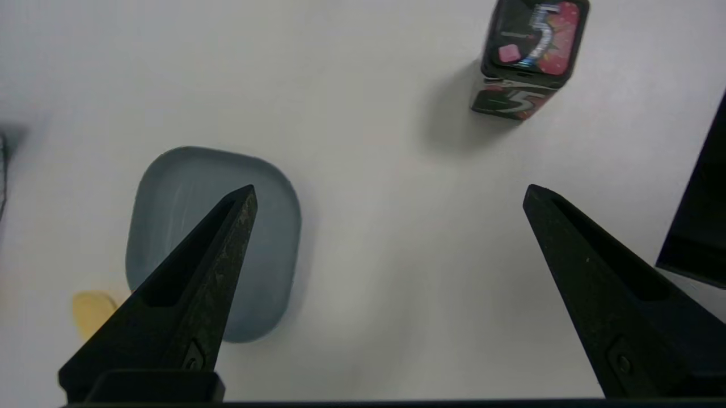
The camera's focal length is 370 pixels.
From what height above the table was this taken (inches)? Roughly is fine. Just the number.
10
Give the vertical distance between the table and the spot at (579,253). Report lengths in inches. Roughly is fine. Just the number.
6
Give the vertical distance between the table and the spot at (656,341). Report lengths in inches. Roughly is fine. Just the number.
7
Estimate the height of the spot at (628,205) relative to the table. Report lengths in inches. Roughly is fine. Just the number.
0
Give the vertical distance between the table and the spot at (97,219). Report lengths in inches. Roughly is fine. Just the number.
0
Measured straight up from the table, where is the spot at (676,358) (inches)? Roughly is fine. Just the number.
7
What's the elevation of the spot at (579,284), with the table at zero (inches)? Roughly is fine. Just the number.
6
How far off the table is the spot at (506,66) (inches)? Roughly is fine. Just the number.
3
